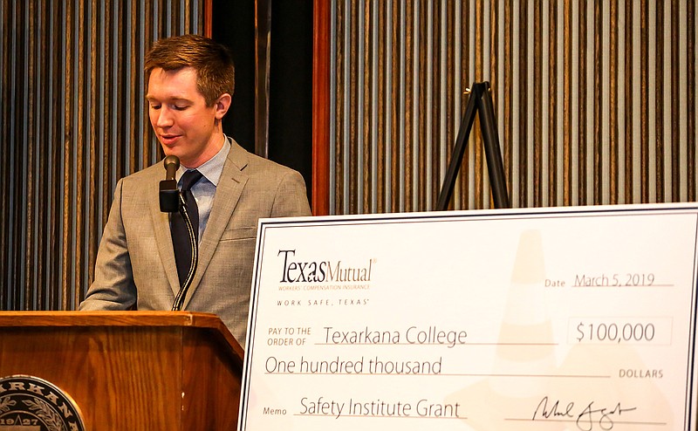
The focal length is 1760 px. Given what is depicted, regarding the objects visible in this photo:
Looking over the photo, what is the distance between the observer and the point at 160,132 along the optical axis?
521 centimetres

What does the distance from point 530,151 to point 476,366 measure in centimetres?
334

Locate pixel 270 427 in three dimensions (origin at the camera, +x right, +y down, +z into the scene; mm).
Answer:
(-158, 424, 3520)

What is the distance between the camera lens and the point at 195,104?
5.17 meters

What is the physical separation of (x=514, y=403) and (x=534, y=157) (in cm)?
339

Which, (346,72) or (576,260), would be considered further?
(346,72)

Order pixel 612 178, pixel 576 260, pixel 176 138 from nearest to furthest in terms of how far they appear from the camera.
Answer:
pixel 576 260, pixel 176 138, pixel 612 178

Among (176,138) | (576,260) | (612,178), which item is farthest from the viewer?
(612,178)

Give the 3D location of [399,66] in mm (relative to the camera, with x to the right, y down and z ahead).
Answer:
(193, -573, 6789)

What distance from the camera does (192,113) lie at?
5180mm

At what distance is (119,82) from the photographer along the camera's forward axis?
7297 mm

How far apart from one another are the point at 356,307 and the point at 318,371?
149 millimetres

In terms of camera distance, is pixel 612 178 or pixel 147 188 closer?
pixel 147 188

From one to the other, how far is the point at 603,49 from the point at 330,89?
1.09 metres

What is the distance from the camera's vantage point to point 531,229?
132 inches

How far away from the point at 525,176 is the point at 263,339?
3.03m

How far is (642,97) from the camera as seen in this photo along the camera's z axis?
20.7ft

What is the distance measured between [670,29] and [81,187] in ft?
8.28

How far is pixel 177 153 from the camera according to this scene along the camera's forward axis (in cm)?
523

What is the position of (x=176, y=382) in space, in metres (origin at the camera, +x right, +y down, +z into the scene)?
(-0.34, 0.33, 3.51)

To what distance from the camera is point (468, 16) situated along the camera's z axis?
671 centimetres

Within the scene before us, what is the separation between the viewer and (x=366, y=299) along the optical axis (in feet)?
11.5

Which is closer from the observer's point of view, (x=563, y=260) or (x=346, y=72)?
(x=563, y=260)
